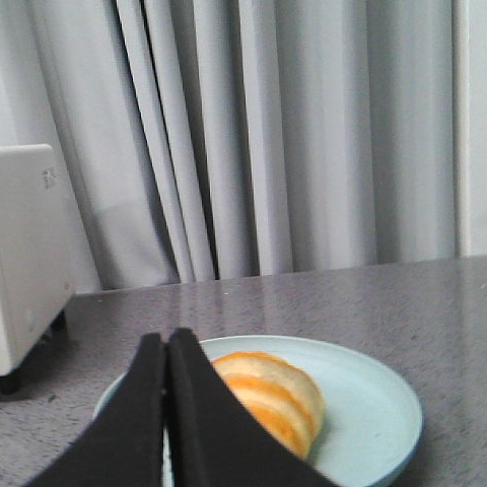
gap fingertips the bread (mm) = 198
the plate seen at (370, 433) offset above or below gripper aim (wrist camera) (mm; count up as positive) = -153
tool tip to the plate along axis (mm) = 144
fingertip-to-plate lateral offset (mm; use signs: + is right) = 125
